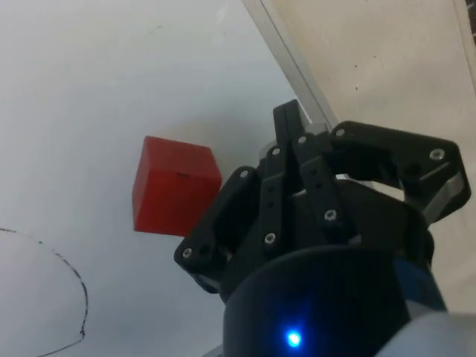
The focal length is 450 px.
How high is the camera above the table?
0.302 m
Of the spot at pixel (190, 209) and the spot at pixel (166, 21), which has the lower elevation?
The spot at pixel (166, 21)
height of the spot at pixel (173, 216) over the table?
0.053 m
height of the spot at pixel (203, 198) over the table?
0.054 m
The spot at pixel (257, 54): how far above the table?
0.000 m
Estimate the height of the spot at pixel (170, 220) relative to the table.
0.053 m
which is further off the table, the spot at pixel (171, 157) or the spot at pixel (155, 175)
The spot at pixel (155, 175)
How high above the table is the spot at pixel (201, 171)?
0.045 m
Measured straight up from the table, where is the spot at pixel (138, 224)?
0.053 m
